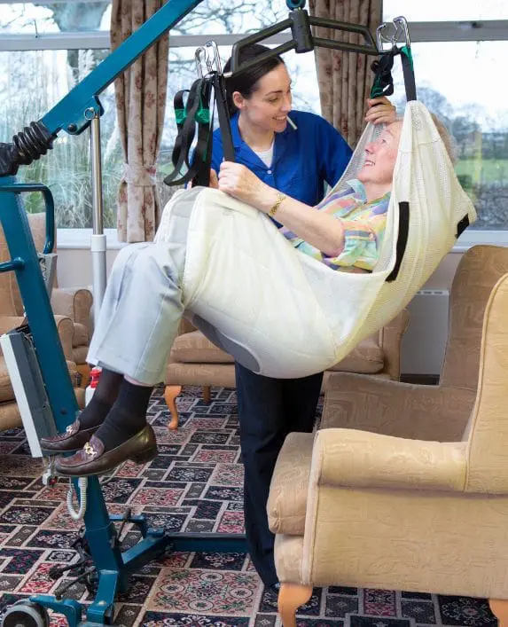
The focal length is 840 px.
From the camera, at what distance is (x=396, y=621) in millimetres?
2328

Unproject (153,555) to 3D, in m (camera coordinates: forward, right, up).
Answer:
(2.62, -0.31, -0.75)

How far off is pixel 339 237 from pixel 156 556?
125 cm

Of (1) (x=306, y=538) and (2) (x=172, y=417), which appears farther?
(2) (x=172, y=417)

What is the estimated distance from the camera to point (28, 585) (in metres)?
2.55

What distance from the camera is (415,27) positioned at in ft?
16.6

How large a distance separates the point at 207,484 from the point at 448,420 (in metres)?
1.27

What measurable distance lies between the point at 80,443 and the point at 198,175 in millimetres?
721

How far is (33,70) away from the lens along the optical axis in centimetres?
543

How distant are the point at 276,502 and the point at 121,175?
3.81 m

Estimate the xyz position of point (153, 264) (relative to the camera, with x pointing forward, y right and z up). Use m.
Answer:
(1.87, -0.22, 0.11)

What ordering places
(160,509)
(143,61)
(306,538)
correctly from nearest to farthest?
1. (306,538)
2. (160,509)
3. (143,61)

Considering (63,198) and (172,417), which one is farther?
(63,198)

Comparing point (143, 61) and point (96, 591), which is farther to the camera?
point (143, 61)

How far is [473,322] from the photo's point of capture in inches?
98.3

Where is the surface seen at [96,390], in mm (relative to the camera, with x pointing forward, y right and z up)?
(2084, -389, -190)

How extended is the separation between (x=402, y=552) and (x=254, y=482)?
62 centimetres

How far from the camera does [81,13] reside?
5344 millimetres

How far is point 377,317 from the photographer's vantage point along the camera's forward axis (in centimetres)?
205

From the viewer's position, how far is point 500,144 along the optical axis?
515 centimetres

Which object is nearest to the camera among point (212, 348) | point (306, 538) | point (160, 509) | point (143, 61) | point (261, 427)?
point (306, 538)

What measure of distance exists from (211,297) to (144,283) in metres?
0.15

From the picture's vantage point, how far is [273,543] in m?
2.46
